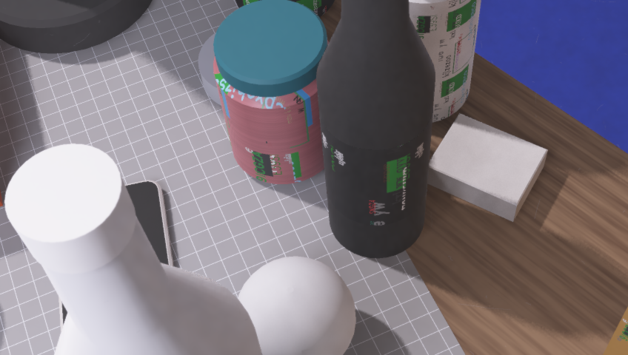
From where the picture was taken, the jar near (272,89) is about 20.1 in away.
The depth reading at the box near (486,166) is 22.3 in.
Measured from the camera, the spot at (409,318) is 21.1 in away.
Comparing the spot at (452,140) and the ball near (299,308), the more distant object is the spot at (452,140).
